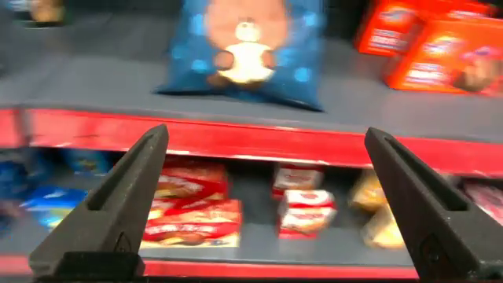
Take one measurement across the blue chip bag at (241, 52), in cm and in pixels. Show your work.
Actual size ~ 16.6 cm
Opposite edges: (170, 51), (320, 55)
Size in pixels = sqrt((320 - 170)**2 + (55 - 51)**2) = 150 px
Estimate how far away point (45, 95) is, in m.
0.286
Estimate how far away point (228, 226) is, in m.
0.553
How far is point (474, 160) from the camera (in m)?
0.334
